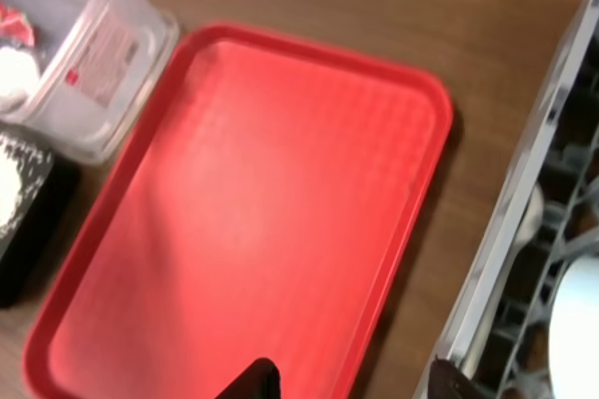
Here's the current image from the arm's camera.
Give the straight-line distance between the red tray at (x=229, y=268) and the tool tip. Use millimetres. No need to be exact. Distance is 326 millimetres.
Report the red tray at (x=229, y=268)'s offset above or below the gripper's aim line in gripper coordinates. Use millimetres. Move the gripper 136 millimetres down.
